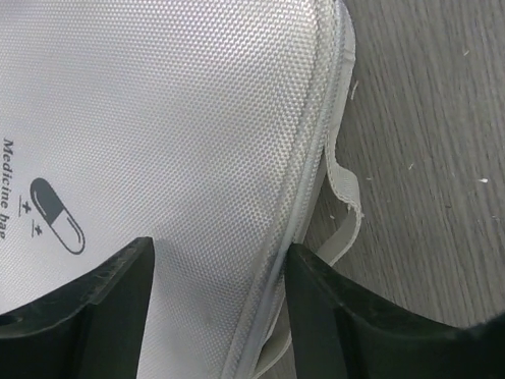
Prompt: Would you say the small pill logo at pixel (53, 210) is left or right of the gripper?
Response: left

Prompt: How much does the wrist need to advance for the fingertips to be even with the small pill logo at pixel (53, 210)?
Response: 3.1 cm

